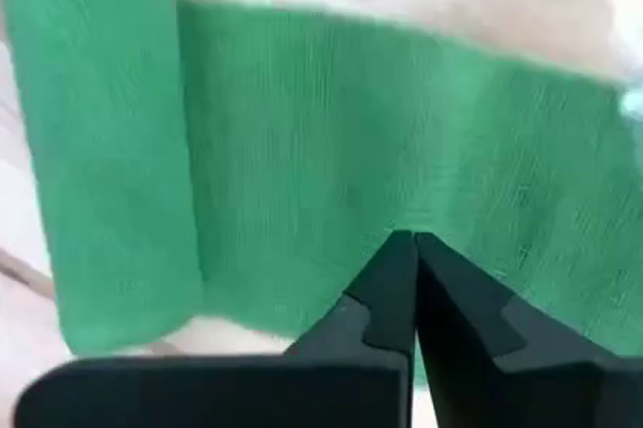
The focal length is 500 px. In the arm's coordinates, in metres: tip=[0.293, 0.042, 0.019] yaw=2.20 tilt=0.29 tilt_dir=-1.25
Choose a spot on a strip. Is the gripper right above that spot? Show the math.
Strip: at (452, 150)
Spot straight below the gripper: (431, 218)
Offset right in the picture ≈ 0.004 m
Offset up in the picture ≈ 0.018 m
Picture right, in the arm's axes = (cos(yaw), sin(yaw)) = (cos(2.20), sin(2.20)) = (-0.589, 0.808)
Picture up, in the arm's axes = (-sin(yaw), cos(yaw)) = (-0.808, -0.589)
Move = offset right · picture right + offset up · picture up = 0.004 · (-0.589, 0.808) + 0.018 · (-0.808, -0.589) = (-0.017, -0.007) m
Target = tip + move = (0.293, 0.042) + (-0.017, -0.007) = (0.276, 0.035) m
Length of the move = √((-0.017)² + (-0.007)²) = 0.018 m
Lined up (within 0.02 m)? 0.018 < 0.02, so yes
